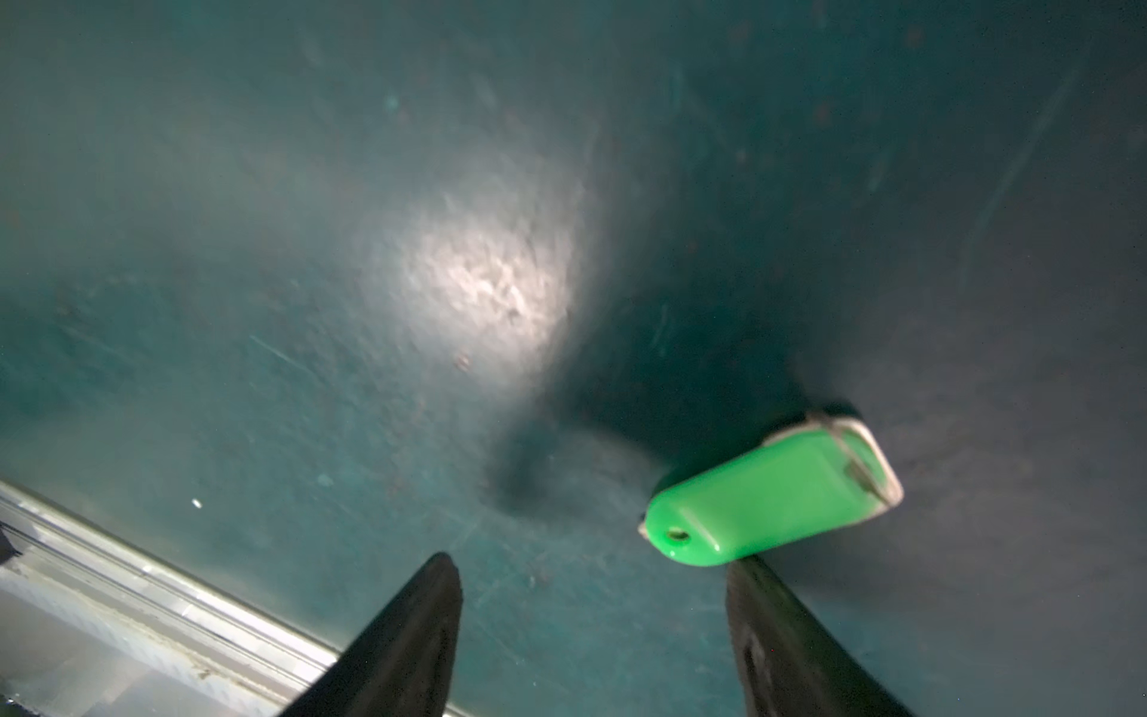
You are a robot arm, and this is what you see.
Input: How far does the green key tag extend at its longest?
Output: Estimated 5.1 cm.
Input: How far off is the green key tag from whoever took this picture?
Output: About 7.6 cm.
